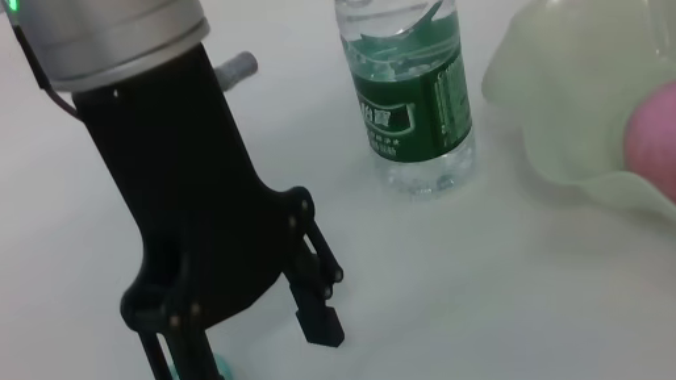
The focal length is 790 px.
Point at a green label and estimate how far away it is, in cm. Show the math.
Position in the image: (417, 118)
Opposite edges: (366, 124), (467, 99)
Size in the image = √((467 − 366)² + (124 − 99)²) = 104 px
Real size ≈ 5.5 cm
Depth = focal length × real size / size in the image = 790 × 5.5 / 104 = 41.8 cm
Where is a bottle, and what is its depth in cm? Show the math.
Position in the image: (393, 3)
Opposite edges: (355, 80), (461, 66)
Size in the image = √((461 − 355)² + (80 − 66)²) = 107 px
Real size ≈ 5.4 cm
Depth = focal length × real size / size in the image = 790 × 5.4 / 107 = 39.9 cm
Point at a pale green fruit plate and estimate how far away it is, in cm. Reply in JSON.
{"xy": [630, 26], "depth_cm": 47.2}
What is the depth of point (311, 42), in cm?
59.5
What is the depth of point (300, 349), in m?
0.40
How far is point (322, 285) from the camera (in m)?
0.36
